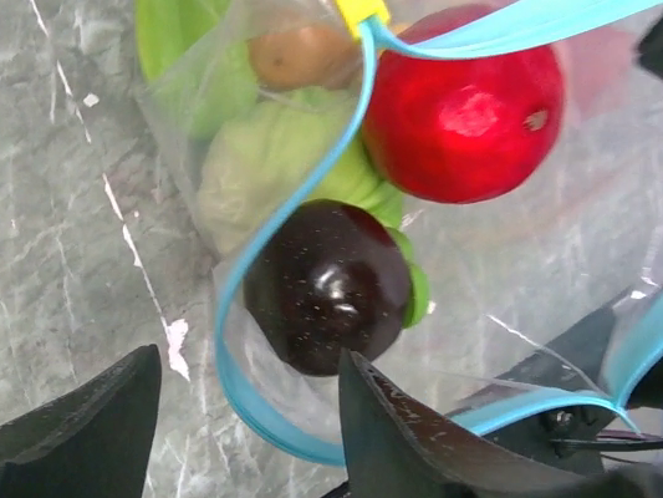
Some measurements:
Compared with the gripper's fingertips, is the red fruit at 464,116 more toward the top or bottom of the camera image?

Top

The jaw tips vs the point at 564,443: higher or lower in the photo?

Higher

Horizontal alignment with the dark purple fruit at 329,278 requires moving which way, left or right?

Right

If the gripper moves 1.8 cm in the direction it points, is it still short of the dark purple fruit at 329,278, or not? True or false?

True

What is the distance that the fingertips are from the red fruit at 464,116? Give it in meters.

0.110 m

